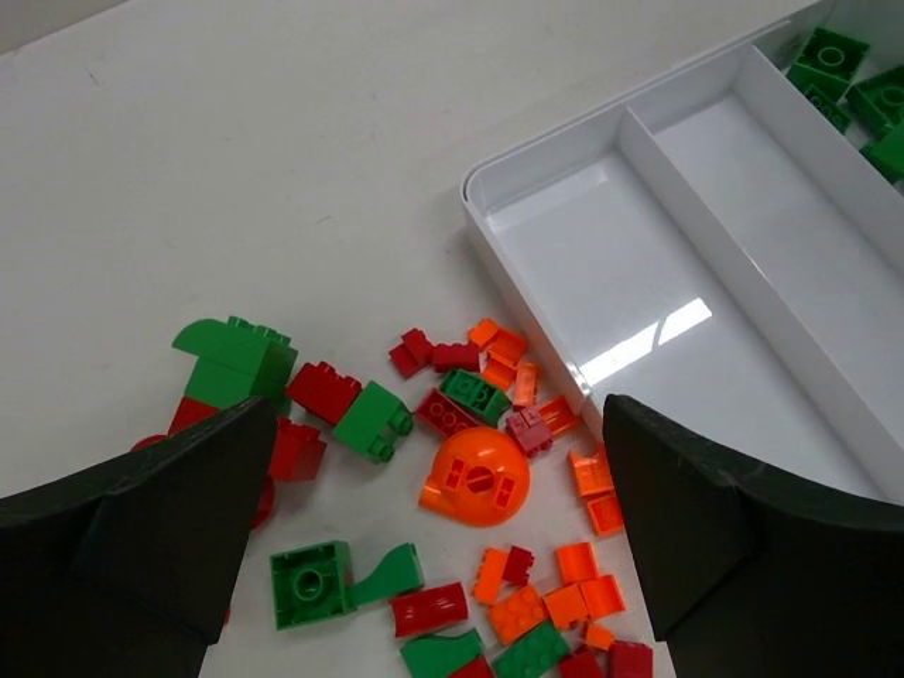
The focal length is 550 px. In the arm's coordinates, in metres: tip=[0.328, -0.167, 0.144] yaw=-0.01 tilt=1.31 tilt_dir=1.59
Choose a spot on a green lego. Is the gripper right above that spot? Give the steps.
Green lego: pixel (312, 578)
Where the gripper would land: (470, 483)
Gap right in the picture ≈ -0.073 m
Gap up in the picture ≈ -0.040 m
Picture right, in the arm's axes = (cos(yaw), sin(yaw)) = (cos(-0.01), sin(-0.01)) = (1.000, -0.010)
Picture up, in the arm's axes = (-sin(yaw), cos(yaw)) = (0.010, 1.000)
Move = gap right × picture right + gap up × picture up = -0.073 × (1.000, -0.010) + (-0.040) × (0.010, 1.000) = (-0.073, -0.039) m
New position = tip + move = (0.328, -0.167) + (-0.073, -0.039) = (0.255, -0.206) m
Distance to move = √((-0.073)² + (-0.039)²) = 0.083 m
Lined up (within 0.02 m)? 0.083 ≥ 0.02, so no
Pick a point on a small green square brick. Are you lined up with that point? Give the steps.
Small green square brick: pixel (829, 60)
Where the gripper would land: (470, 483)
Gap right in the picture ≈ 0.207 m
Gap up in the picture ≈ 0.225 m
Picture right, in the arm's axes = (cos(yaw), sin(yaw)) = (cos(-0.01), sin(-0.01)) = (1.000, -0.010)
Picture up, in the arm's axes = (-sin(yaw), cos(yaw)) = (0.010, 1.000)
Move = gap right × picture right + gap up × picture up = 0.207 × (1.000, -0.010) + 0.225 × (0.010, 1.000) = (0.209, 0.223) m
New position = tip + move = (0.328, -0.167) + (0.209, 0.223) = (0.537, 0.056) m
Distance to move = √(0.209² + 0.223²) = 0.306 m
Lined up (within 0.02 m)? 0.306 ≥ 0.02, so no
